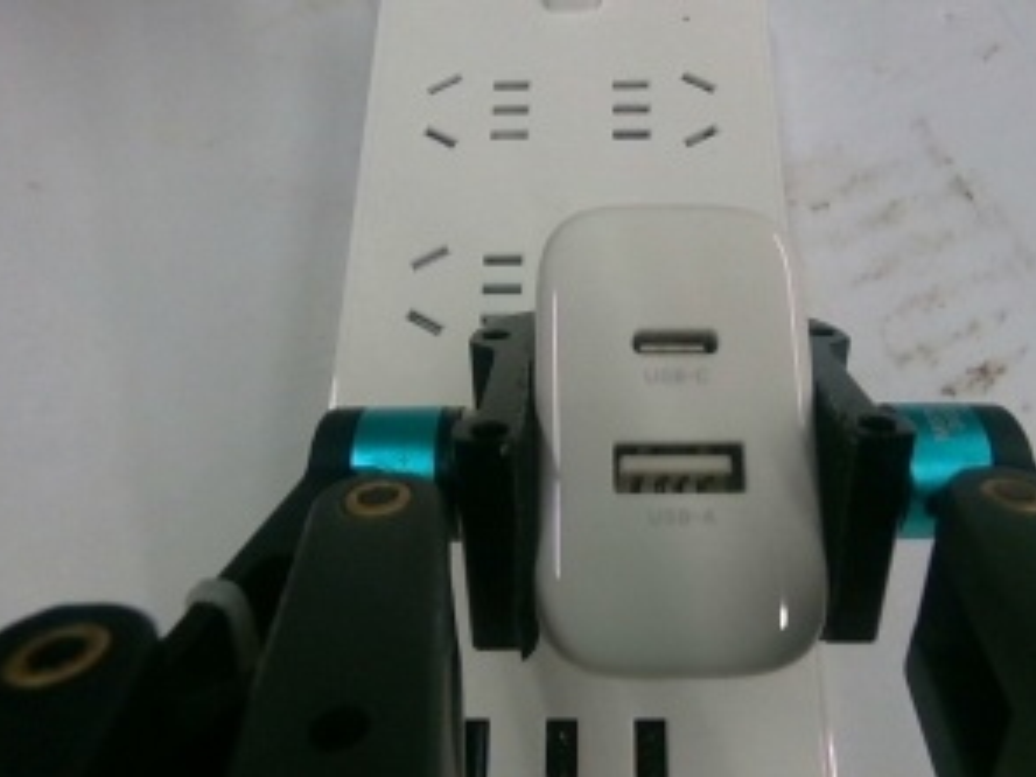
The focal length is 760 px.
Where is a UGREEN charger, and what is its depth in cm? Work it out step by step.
Pixel: (680, 572)
Opposite edges: (680, 208), (680, 673)
Span in pixels = 673 - 208 = 465 px
True span: about 6.0 cm
Distance = focal length * true span / span in pixels = 760 * 6.0 / 465 = 9.8 cm
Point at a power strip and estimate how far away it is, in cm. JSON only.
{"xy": [551, 113], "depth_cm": 15.8}
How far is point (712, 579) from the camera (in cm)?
8.9
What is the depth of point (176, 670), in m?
0.061
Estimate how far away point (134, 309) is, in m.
0.179
